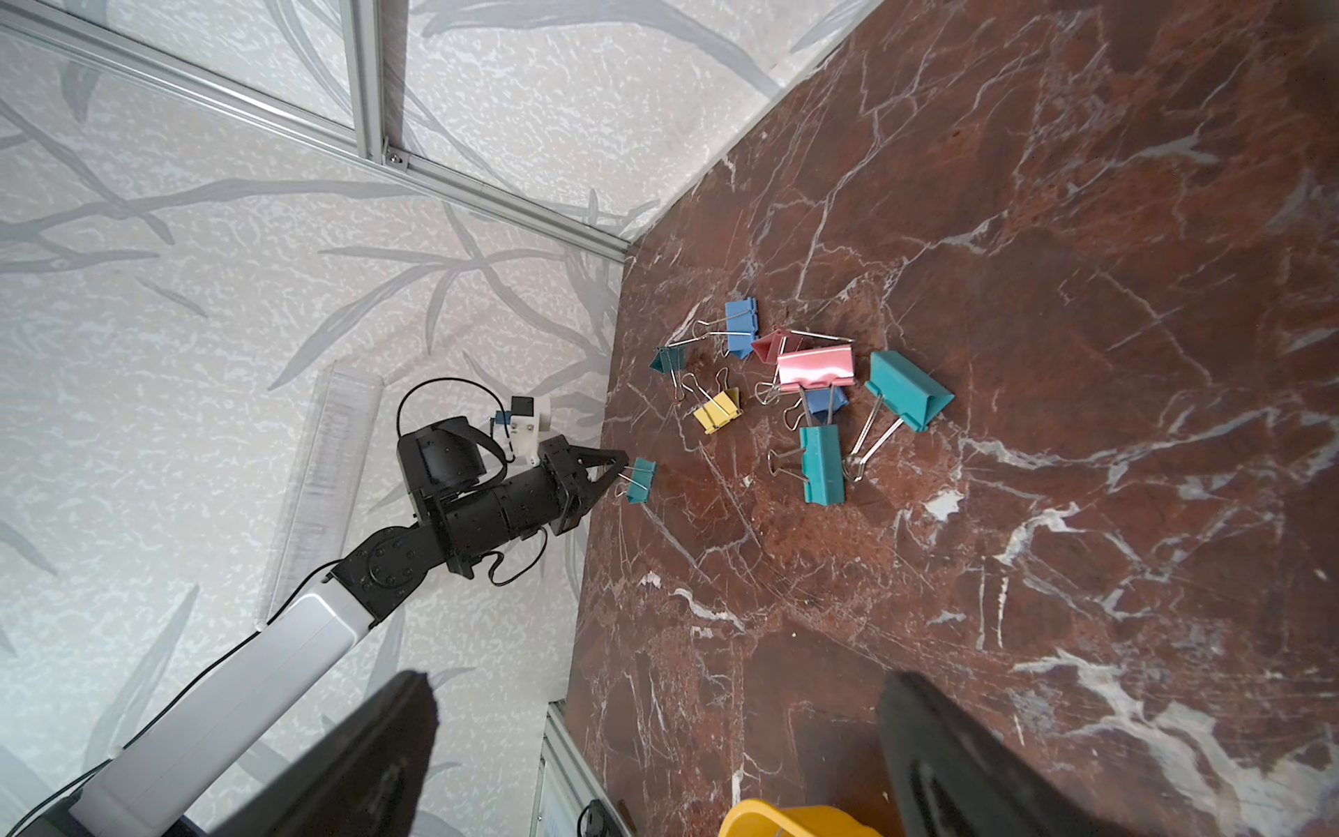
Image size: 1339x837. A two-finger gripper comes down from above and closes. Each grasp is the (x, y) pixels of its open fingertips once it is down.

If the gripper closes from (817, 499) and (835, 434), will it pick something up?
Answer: No

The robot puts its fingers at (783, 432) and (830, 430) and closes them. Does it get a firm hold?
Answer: No

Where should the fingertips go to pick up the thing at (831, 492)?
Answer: [[801, 481], [859, 442]]

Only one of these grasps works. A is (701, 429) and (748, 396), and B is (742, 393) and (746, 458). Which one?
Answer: A

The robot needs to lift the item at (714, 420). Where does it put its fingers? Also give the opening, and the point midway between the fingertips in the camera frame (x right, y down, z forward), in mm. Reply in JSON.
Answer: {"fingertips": [[722, 384], [725, 444]], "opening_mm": 59, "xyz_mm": [69, -6, 464]}

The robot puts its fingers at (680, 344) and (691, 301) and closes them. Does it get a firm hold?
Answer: No

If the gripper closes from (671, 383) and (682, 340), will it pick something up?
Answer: Yes

